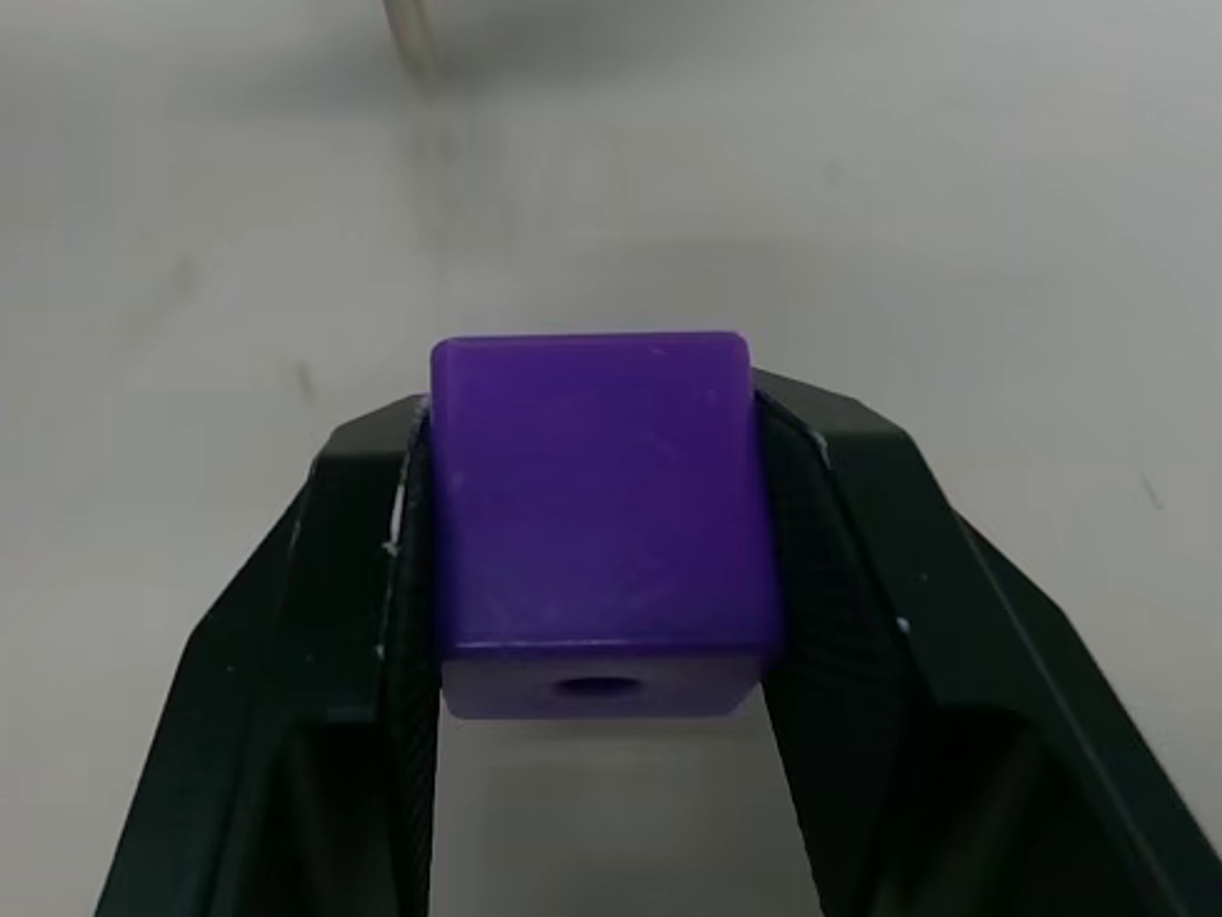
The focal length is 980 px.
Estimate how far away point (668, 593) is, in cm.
7.5
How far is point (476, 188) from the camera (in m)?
0.144
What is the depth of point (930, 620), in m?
0.061
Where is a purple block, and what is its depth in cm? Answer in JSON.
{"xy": [606, 515], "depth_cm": 7.9}
